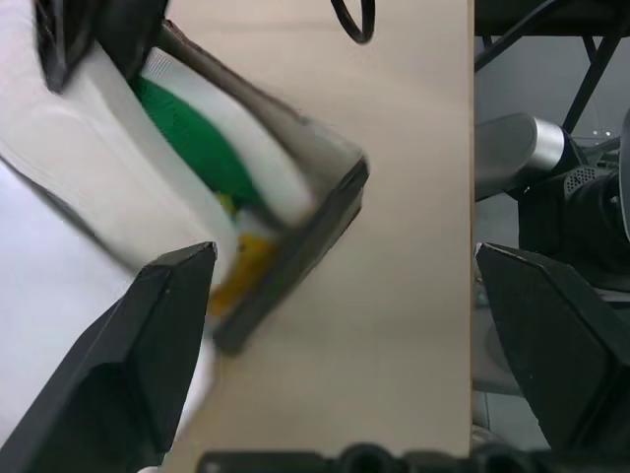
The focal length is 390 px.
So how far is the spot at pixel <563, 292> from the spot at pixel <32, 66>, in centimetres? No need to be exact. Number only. 16
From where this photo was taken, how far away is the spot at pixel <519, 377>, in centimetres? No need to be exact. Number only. 8
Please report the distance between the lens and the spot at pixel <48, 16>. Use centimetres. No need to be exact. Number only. 11
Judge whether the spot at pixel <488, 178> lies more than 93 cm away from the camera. No
